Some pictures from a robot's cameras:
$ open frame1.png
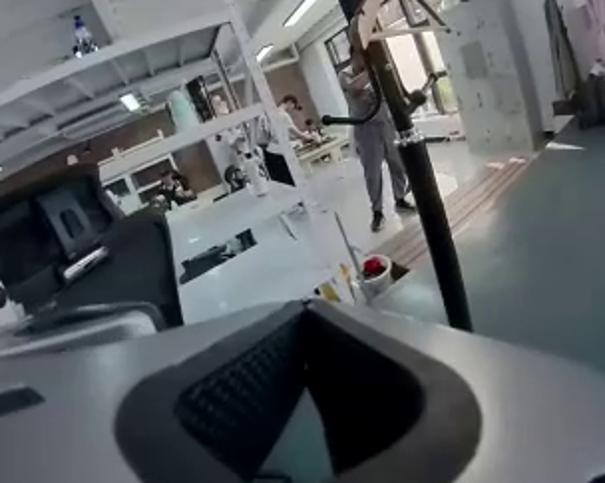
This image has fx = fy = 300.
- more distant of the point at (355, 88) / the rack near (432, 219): The point at (355, 88).
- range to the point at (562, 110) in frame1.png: 2.43 m.
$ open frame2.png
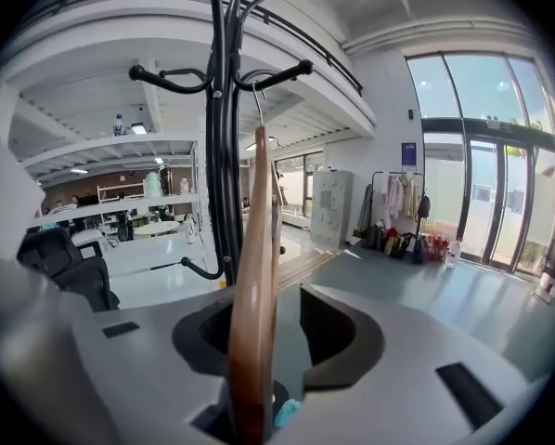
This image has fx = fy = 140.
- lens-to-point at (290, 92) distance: 1.66 m.
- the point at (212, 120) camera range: 0.16 m.
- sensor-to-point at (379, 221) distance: 2.53 m.
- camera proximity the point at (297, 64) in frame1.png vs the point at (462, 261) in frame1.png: The point at (462, 261) in frame1.png.
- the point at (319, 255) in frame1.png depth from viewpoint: 1.55 m.
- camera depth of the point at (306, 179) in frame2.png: 4.54 m.
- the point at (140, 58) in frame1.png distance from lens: 1.10 m.
